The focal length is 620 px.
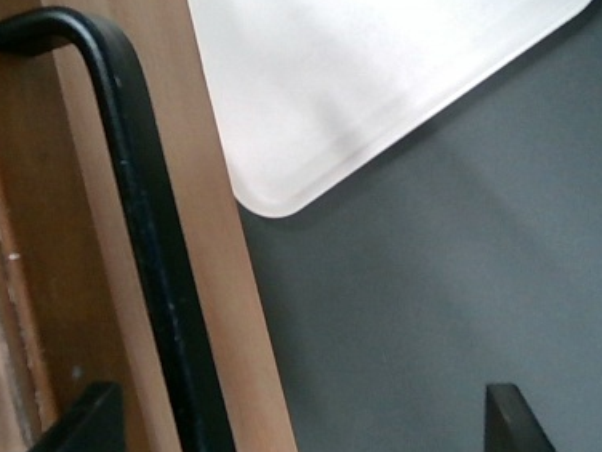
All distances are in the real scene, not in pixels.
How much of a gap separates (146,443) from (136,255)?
0.060 m

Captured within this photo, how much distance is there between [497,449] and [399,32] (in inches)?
11.61

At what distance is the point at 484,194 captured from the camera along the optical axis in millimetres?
371

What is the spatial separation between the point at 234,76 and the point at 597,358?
0.955 feet

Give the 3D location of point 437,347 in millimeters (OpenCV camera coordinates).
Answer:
(88, 77, 398)

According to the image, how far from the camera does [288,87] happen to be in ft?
1.328

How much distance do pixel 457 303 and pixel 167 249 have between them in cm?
27.4

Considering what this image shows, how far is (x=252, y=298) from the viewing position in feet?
0.840

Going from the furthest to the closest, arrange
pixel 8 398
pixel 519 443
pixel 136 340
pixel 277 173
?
pixel 277 173, pixel 136 340, pixel 8 398, pixel 519 443

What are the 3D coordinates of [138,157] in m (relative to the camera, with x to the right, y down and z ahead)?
(-0.039, -0.017, 0.152)

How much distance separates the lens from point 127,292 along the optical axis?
0.186 m

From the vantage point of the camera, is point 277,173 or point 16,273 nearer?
point 16,273

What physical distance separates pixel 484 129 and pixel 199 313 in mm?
260

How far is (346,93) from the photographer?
392 millimetres

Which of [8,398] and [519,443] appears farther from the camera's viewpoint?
[8,398]

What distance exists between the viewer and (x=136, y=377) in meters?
0.181

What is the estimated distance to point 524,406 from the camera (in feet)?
0.409

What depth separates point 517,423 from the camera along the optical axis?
119 millimetres

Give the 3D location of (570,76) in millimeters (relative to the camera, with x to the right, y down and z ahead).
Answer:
(155, -86, 341)

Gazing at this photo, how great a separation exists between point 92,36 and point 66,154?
3.8 cm

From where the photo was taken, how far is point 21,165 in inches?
6.34

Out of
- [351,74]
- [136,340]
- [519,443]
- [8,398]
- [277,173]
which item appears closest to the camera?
[519,443]
